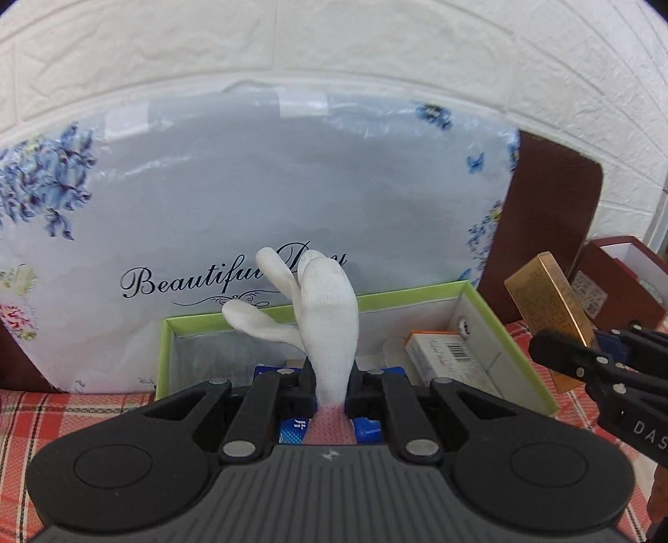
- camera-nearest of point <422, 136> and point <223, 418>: point <223, 418>
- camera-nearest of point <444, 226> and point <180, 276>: point <180, 276>
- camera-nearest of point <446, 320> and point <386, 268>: point <386, 268>
